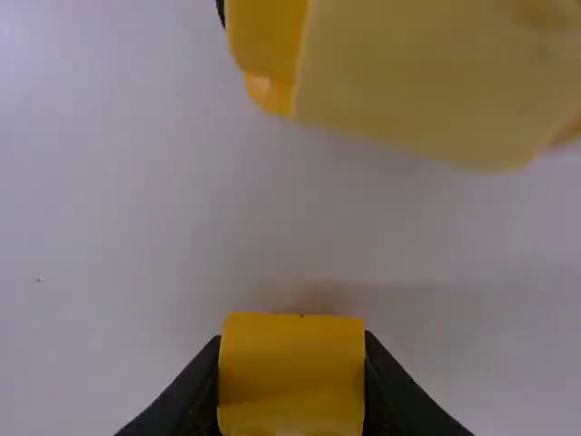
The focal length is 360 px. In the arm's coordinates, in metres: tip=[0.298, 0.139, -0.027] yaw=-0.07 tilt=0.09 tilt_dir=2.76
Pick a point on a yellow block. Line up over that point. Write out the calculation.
Yellow block: at (293, 370)
Spot straight below the gripper: (294, 352)
Offset right in the image ≈ 0.001 m
Offset up in the image ≈ 0.010 m (measured parallel to the ground, though from here the point appears below the landing spot)
Image right, in the arm's axes = (cos(yaw), sin(yaw)) = (cos(-0.07), sin(-0.07)) = (0.998, -0.070)
Image up, in the arm's axes = (-sin(yaw), cos(yaw)) = (0.070, 0.998)
Move = offset right × image right + offset up × image up = 0.001 × (0.998, -0.070) + 0.010 × (0.070, 0.998) = (0.002, 0.010) m
New position = tip + move = (0.298, 0.139) + (0.002, 0.010) = (0.300, 0.149) m
Distance to move = √(0.002² + 0.010²) = 0.010 m
Lined up already (within 0.02 m)? 0.010 < 0.02, so yes
